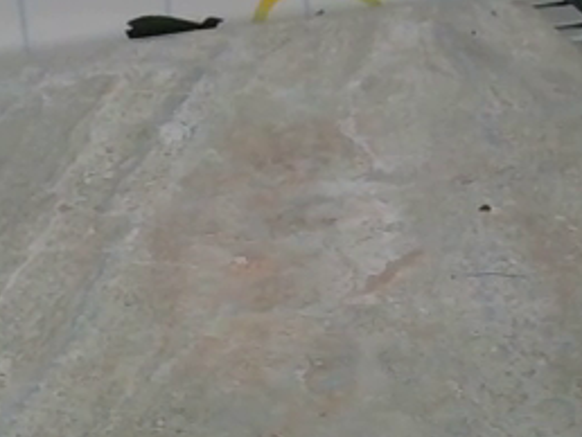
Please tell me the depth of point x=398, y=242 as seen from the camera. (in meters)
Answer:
The camera is 0.302 meters from point x=398, y=242.
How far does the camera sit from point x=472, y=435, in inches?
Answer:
9.1 inches.
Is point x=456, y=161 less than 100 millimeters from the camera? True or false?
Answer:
False
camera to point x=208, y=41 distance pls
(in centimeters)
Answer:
Roughly 43.9 centimeters.
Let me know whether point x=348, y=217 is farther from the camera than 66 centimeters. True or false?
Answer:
False
